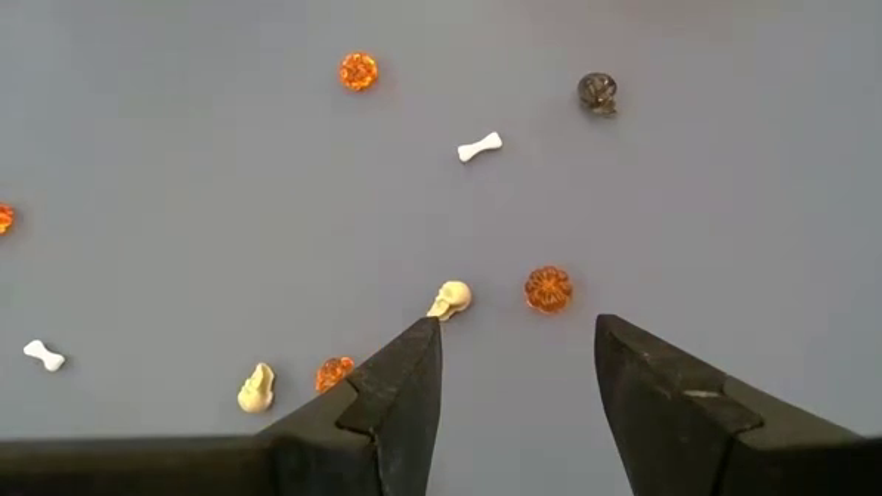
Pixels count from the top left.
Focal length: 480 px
Query: In photo terms, if a rope tied to the dark trinket is pulled leftwards, does the dark trinket move away from the centre or toward the centre?
Result: toward the centre
Query: If the photo is cropped starting at the lower edge, would the orange pumpkin be removed before the white bone?
Result: yes
